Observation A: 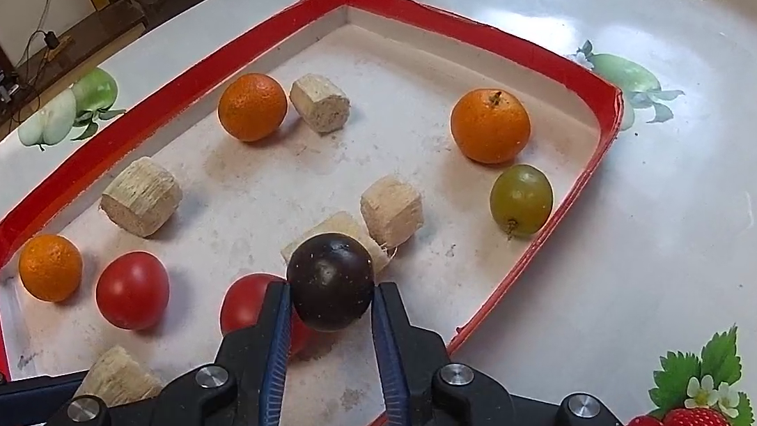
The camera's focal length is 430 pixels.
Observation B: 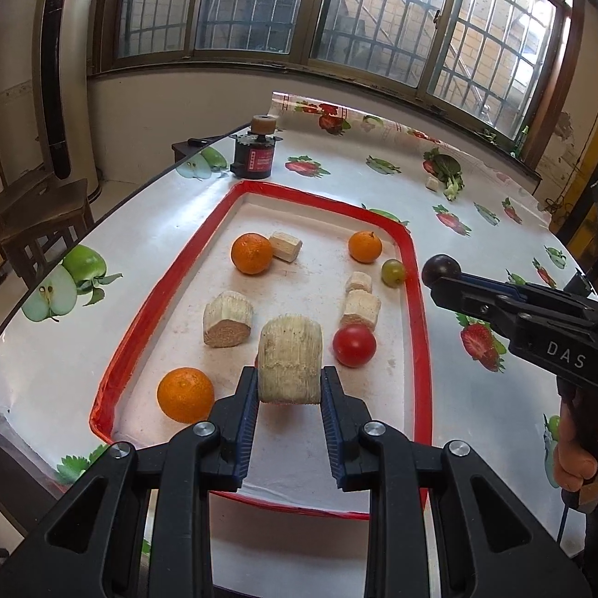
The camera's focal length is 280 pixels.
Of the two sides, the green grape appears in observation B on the right.
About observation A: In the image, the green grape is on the right.
